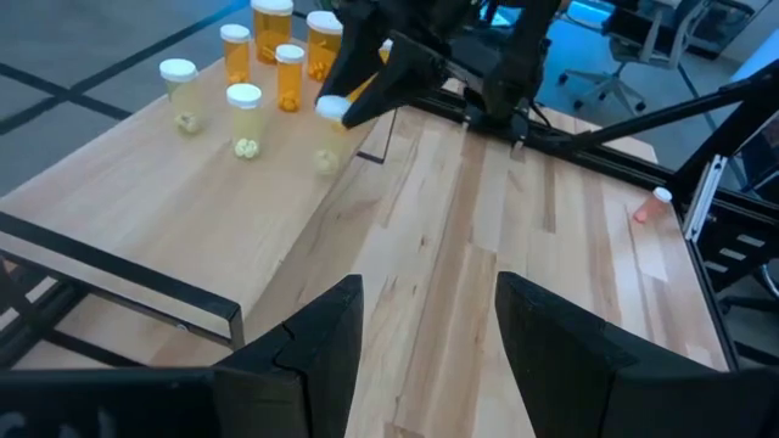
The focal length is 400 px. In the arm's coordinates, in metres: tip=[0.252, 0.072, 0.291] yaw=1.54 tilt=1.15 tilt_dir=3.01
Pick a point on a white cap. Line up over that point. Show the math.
White cap: at (177, 68)
Where the gripper would land: below the image
Gap right in the image ≈ -0.173 m
Gap up in the image ≈ 0.251 m
Image right, in the arm's axes = (cos(yaw), sin(yaw)) = (cos(1.54), sin(1.54)) = (0.031, 1.000)
Image up, in the arm's axes = (-sin(yaw), cos(yaw)) = (-1.000, 0.031)
Move = gap right × image right + gap up × image up = -0.173 × (0.031, 1.000) + 0.251 × (-1.000, 0.031) = (-0.256, -0.165) m
Target = tip + move = (0.252, 0.072) + (-0.256, -0.165) = (-0.004, -0.093) m
Distance to move = √((-0.256)² + (-0.165)²) = 0.305 m
Lined up before moving (within 0.02 m)? 0.305 ≥ 0.02, so no
